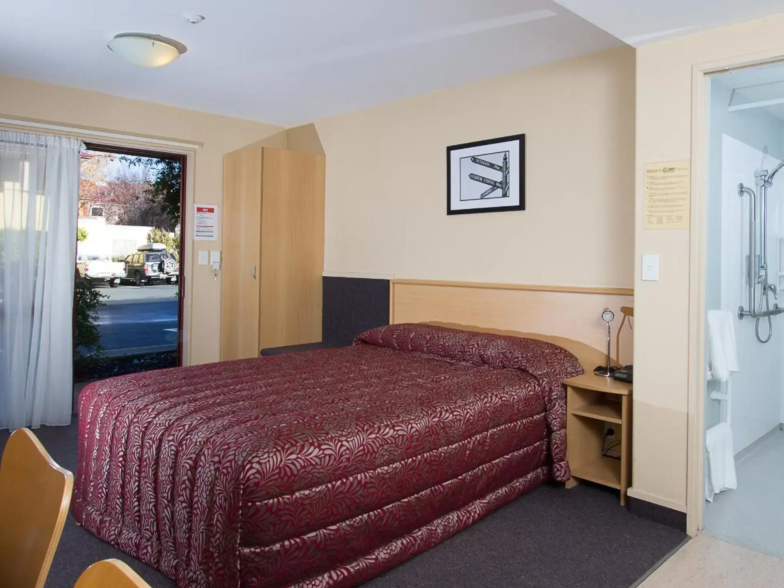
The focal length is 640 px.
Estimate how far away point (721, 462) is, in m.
3.193
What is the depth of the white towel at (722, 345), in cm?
301.6
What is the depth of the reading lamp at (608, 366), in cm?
334.6
